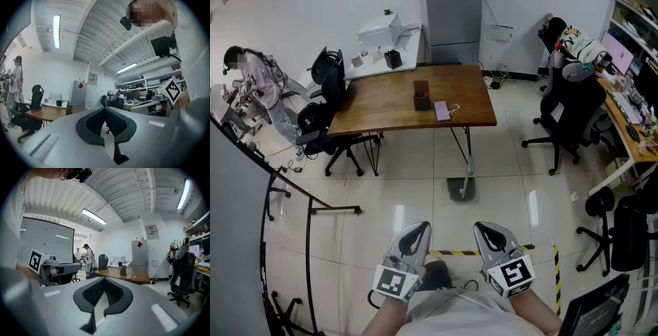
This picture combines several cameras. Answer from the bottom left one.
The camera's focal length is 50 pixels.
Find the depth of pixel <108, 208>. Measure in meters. 1.66 meters
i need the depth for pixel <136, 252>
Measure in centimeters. 150 centimeters
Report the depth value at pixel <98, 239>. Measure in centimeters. 339 centimeters
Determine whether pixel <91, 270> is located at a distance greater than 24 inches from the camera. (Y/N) Y
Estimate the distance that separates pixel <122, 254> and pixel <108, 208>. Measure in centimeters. 218 centimeters
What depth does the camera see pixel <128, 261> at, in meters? 2.20 meters
